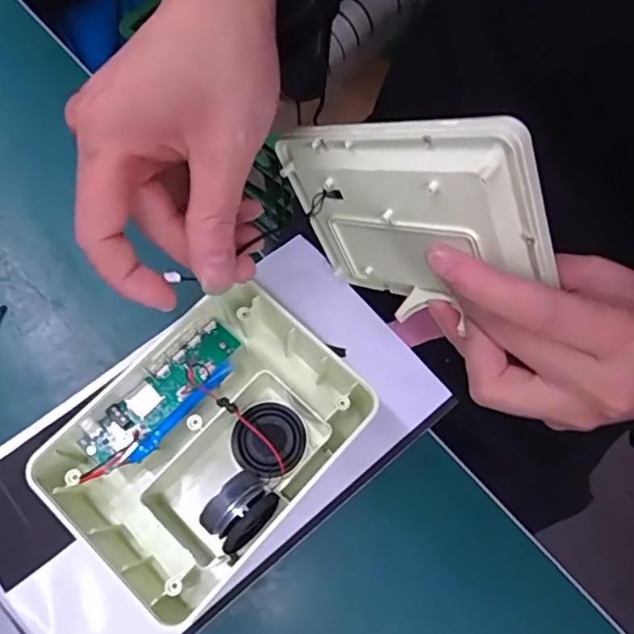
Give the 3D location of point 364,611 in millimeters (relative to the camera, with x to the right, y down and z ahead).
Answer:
(25, 154, 306)

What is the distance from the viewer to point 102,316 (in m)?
0.34

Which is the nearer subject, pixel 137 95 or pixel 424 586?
pixel 137 95

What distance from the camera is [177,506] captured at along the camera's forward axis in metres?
0.30

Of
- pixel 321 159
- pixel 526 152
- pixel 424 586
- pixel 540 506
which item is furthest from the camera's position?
pixel 540 506

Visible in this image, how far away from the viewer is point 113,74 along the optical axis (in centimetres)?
22.6

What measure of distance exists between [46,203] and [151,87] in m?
0.19

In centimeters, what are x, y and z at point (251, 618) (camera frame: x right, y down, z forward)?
(-3.4, 15.4, 29.8)

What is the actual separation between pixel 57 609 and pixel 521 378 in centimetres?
25.2

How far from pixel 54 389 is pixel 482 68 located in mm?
371

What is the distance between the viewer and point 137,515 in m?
0.31

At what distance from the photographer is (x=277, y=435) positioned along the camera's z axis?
12.53 inches

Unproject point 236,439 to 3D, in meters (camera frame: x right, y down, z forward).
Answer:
(-0.043, 0.066, 0.314)

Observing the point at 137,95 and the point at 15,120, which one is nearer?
the point at 137,95

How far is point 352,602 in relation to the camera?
30.8 cm

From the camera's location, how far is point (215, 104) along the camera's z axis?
0.23 metres

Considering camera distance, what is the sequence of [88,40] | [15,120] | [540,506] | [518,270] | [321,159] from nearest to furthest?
[518,270], [321,159], [15,120], [540,506], [88,40]

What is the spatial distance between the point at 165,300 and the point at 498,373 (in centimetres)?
14.7

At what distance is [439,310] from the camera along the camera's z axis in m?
0.29

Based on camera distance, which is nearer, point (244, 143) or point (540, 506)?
point (244, 143)

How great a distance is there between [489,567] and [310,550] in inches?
3.79

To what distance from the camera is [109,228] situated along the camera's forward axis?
23.2 centimetres

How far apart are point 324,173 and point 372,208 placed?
0.095ft
